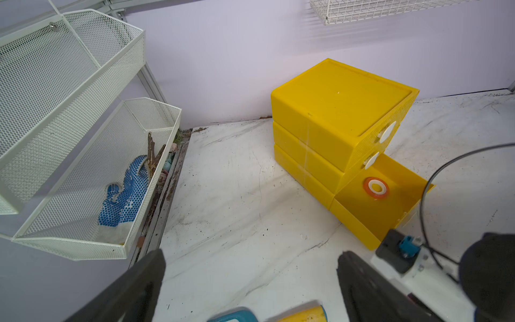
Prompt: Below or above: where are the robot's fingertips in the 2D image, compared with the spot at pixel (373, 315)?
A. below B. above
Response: B

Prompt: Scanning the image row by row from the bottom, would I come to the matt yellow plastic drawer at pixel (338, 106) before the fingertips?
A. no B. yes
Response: A

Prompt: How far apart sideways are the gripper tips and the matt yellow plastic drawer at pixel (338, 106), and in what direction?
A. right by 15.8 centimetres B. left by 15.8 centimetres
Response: A

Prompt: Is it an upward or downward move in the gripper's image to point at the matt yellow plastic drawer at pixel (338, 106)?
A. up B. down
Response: A

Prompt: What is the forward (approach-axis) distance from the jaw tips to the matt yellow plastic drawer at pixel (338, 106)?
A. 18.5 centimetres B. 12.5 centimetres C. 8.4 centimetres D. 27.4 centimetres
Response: D

